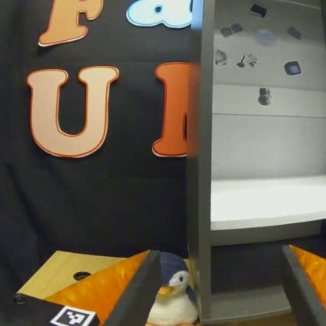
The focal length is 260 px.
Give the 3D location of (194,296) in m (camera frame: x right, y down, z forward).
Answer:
(0.045, 0.290, 0.430)

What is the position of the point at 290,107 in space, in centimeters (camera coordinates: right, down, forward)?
(29.7, -14.8, 53.6)

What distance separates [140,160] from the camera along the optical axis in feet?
2.443

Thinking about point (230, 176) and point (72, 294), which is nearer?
point (72, 294)

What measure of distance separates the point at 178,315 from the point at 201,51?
0.505 meters

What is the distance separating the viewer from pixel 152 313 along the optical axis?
16.55 inches

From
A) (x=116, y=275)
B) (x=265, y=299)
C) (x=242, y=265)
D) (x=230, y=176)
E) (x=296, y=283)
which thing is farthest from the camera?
(x=230, y=176)

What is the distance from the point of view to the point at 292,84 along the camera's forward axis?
1.742 ft

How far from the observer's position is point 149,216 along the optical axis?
770mm

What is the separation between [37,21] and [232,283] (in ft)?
3.406

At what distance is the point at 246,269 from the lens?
1.583 feet

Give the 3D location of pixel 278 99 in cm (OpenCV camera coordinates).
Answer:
(26.6, -16.8, 53.6)

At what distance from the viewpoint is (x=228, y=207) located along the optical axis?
355 mm

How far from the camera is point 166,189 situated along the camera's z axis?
0.753 m

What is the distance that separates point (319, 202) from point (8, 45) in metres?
1.031

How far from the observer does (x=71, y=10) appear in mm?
700

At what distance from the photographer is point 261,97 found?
0.539 m

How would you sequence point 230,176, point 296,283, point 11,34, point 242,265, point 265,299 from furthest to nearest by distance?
point 11,34 → point 230,176 → point 242,265 → point 265,299 → point 296,283

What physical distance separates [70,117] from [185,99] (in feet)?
1.165

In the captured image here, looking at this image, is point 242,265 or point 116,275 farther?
point 242,265

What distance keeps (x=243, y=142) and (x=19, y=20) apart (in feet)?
2.976

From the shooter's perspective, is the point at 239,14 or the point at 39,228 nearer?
the point at 239,14

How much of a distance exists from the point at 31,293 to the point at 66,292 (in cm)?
63.4
